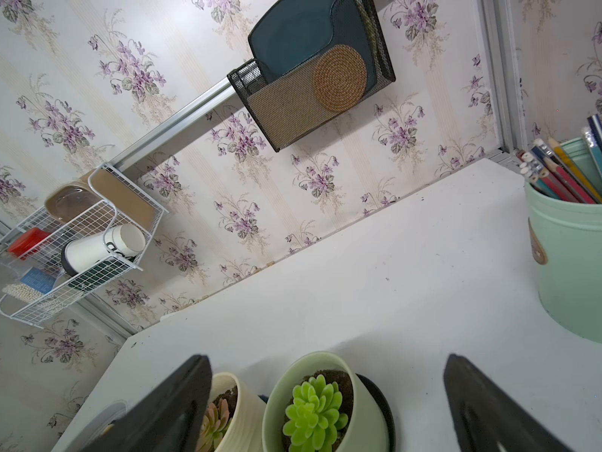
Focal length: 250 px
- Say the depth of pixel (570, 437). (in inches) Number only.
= 7.6
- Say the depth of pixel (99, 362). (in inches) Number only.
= 31.6
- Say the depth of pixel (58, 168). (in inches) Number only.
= 25.9
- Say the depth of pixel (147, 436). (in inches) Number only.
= 2.9
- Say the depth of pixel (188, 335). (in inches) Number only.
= 25.9
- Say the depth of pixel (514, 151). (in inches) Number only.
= 21.3
